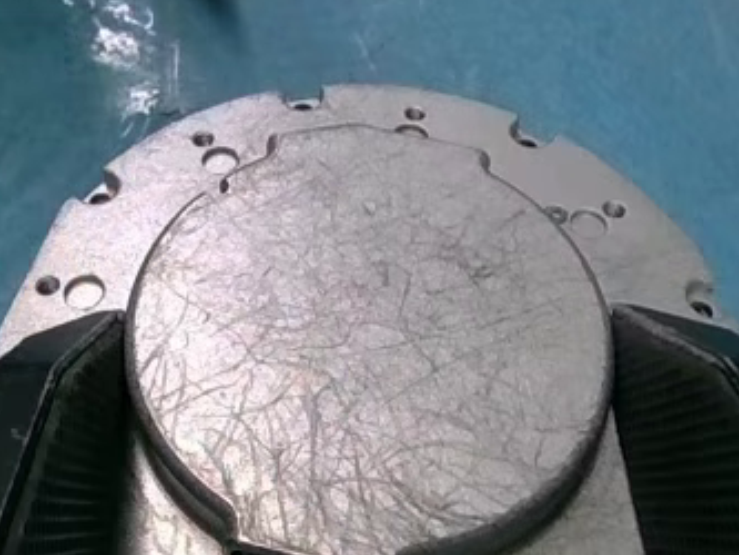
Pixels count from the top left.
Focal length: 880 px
I'm trying to tell which is farther from the camera, the lid seen at (365, 347) or the spot at (65, 125). Reply in plain English.

The spot at (65, 125), it's more distant.

I'm trying to tell which is farther from the camera, the spot at (18, 420) or the spot at (484, 145). Reply in plain English.

The spot at (484, 145), it's more distant.

I'm trying to tell which is farther from the camera, the spot at (94, 209) or the spot at (369, 551). Reply in plain English.

The spot at (94, 209), it's more distant.

Can you measure the spot at (369, 551) to the spot at (622, 345) (millimeters)? Roughly is fine. Reply in plain English.

Close to 38 mm.

What is the distance between the camera and the spot at (622, 345) (millimeters)? Roughly is fine. Reply in plain English.

100 mm or so.

Please give distance of the lid seen at (365, 347) from the spot at (484, 145). Give it in millimeters. Roughly is fine. Reply in plain English.

Looks like 43 mm.

How far would I have to move to get from the spot at (94, 209) to the spot at (65, 125) in a straight line (millimeters)? Roughly is fine. Reply in plain English.

~62 mm

